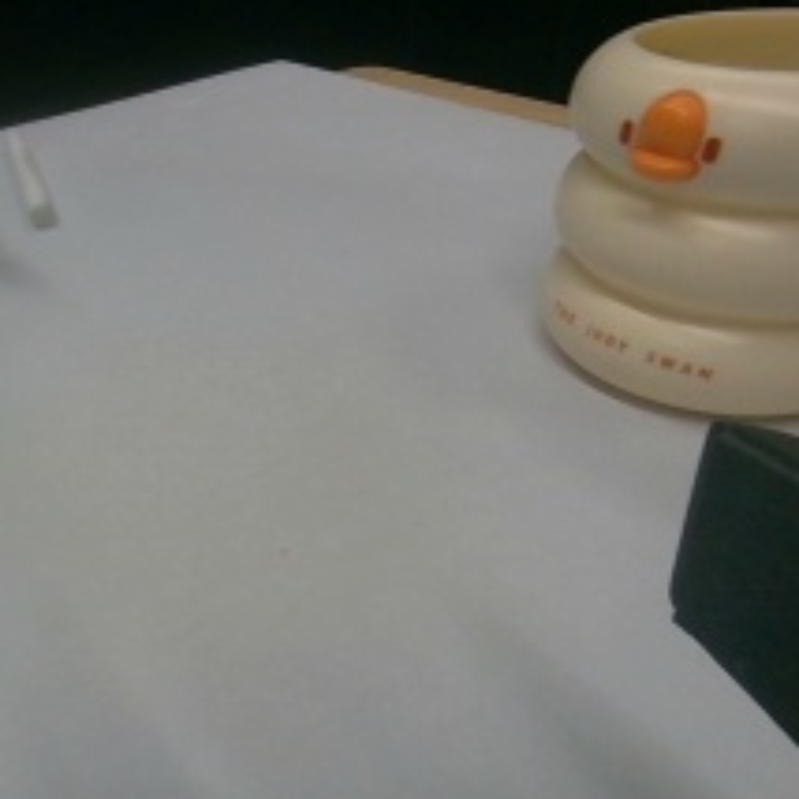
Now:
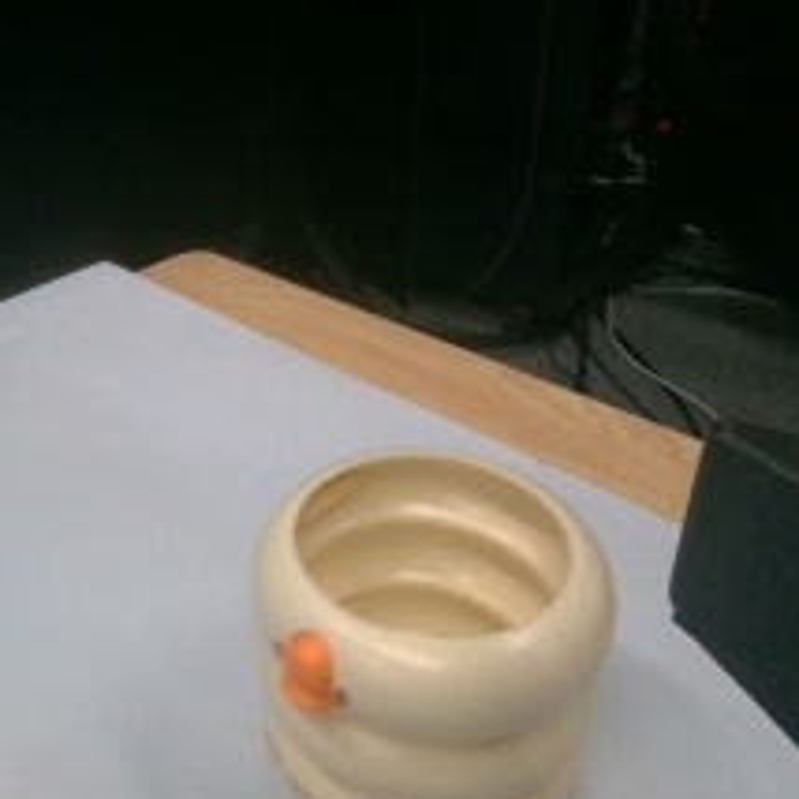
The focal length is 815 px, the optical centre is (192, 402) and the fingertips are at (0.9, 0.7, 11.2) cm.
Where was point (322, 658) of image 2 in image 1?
[695, 108]
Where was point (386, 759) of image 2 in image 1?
[741, 243]
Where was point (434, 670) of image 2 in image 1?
out of view
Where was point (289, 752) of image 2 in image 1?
[589, 302]
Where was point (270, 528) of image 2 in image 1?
[597, 47]
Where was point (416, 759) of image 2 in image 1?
[778, 239]
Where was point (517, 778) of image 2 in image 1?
out of view
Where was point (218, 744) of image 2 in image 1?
[482, 348]
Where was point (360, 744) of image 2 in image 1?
[710, 230]
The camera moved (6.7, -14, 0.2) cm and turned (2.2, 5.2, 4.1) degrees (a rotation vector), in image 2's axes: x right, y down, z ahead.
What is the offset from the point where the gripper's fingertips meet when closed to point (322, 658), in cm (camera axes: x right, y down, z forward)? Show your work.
In image 1: (695, 108)
Lens distortion: small
Corrected for the turn = (695, 108) rotated by (-2.2, -5.2, -4.1) degrees = (573, 126)
Disparity in y = 126 - 658 = -532 px
Pixels from centre = 126 - 402 = -276 px
Depth = (focal length · move down - pixels from centre · move ahead) / disparity = (815 · (-14) - (-276) · 0.2) / (-532) = (-11410 - (-55.2)) / (-532) = -11354.8 / (-532) = 21.3 cm
Right of the camera = (x - centre x) · depth / focal length = (322 - 192) · 21.3 / 815 = 3.4 cm
Down from the camera = (y - centre y) · depth / focal length = (658 - 402) · 21.3 / 815 = 6.7 cm
From the fingertips = (right, down, depth) - fingertips = (3.4, 6.7, 21.3) - (0.9, 0.7, 11.2) = (2.5, 6.0, 10.1) cm
Is that point where the fingertips would close? no
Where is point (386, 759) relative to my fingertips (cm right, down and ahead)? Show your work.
In image 1: (741, 243)
Lens distortion: small
Corrected for the turn = (741, 243) rotated by (-2.2, -5.2, -4.1) degrees = (625, 249)
Disparity in y = 249 - 759 = -510 px
Pixels from centre = 249 - 402 = -153 px
Depth = (focal length · move down - pixels from centre · move ahead) / disparity = (815 · (-14) - (-153) · 0.2) / (-510) = (-11410 - (-30.6)) / (-510) = -11379.4 / (-510) = 22.3 cm
Right of the camera = (x - centre x) · depth / focal length = (386 - 192) · 22.3 / 815 = 5.3 cm
Down from the camera = (y - centre y) · depth / focal length = (759 - 402) · 22.3 / 815 = 9.8 cm
From the fingertips = (right, down, depth) - fingertips = (5.3, 9.8, 22.3) - (0.9, 0.7, 11.2) = (4.4, 9.1, 11.1) cm
Is that point where the fingertips would close? no
